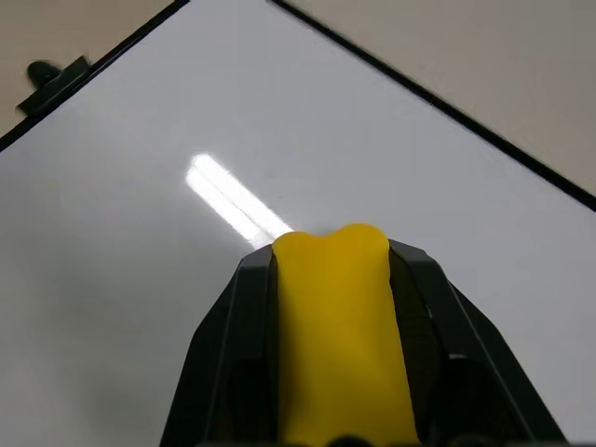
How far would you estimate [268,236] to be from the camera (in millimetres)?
121

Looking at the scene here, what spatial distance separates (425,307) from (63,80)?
0.153m

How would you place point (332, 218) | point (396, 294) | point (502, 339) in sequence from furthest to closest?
point (332, 218) → point (396, 294) → point (502, 339)

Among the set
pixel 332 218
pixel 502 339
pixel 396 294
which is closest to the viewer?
pixel 502 339

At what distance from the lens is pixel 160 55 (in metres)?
0.146

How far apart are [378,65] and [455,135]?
1.59 inches

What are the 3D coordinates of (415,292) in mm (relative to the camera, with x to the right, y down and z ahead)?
(25, 14, 74)

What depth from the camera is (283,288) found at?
88 mm

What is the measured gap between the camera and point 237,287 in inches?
2.96

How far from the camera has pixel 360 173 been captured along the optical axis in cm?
12.6

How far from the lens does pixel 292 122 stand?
0.134 m

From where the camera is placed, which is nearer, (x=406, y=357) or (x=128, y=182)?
(x=406, y=357)

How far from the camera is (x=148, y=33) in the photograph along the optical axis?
150 mm

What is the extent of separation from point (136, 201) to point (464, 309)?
107mm

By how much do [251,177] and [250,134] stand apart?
17mm

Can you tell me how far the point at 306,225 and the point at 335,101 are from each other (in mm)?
49

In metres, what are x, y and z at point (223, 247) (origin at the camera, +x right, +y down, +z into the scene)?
(-0.023, 0.008, 0.121)

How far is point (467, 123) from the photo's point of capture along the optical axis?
131 mm

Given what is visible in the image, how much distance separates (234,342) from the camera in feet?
0.206

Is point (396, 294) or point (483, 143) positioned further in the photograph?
point (483, 143)

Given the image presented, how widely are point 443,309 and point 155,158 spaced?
0.355 feet

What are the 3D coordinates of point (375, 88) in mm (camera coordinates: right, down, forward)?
(31, -50, 136)

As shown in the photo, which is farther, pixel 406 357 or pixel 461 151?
pixel 461 151
